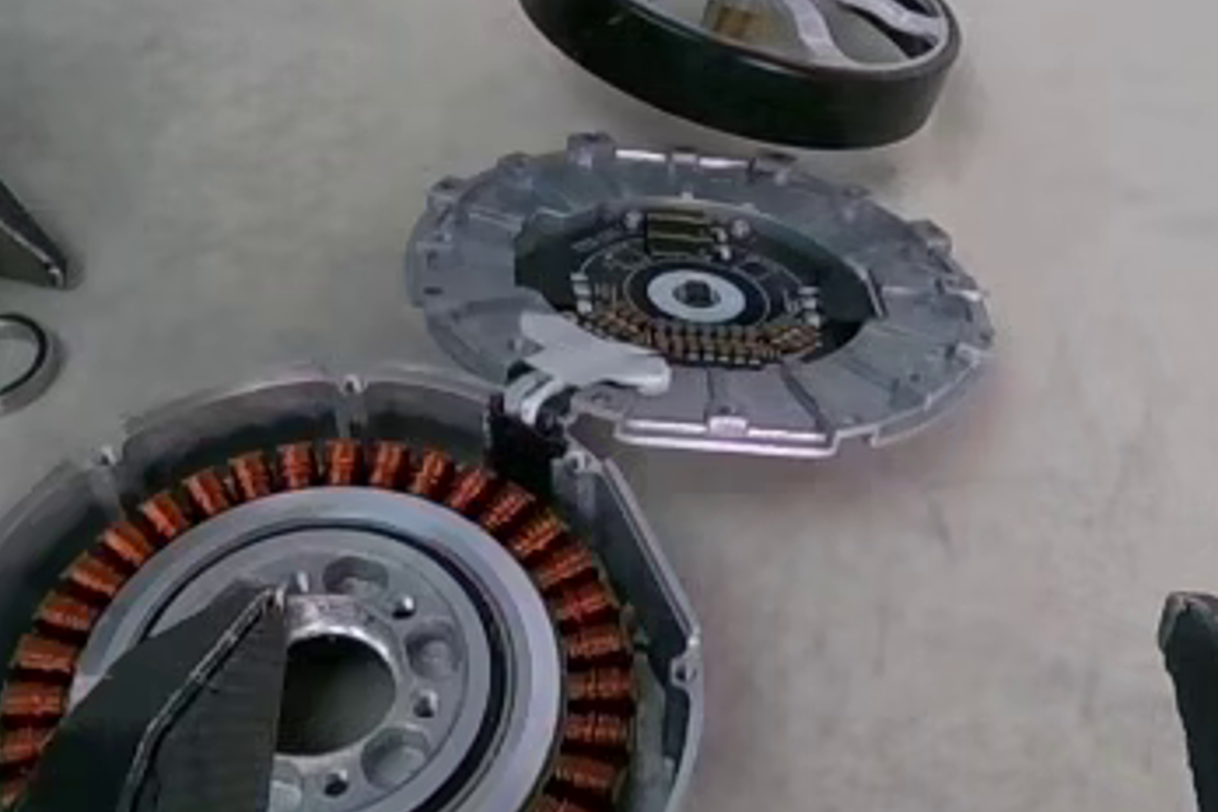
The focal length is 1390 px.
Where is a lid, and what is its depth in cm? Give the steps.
Pixel: (813, 316)
Opposite edges: (406, 265), (990, 331)
Size in pixels = √((990 - 406)² + (331 - 265)²) = 588 px
Actual size ≈ 8.8 cm
Distance = focal length · actual size / size in pixels = 1390 · 8.8 / 588 = 20.8 cm
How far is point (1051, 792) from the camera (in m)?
0.178
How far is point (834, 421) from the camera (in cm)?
18.5
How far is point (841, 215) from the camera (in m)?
0.239
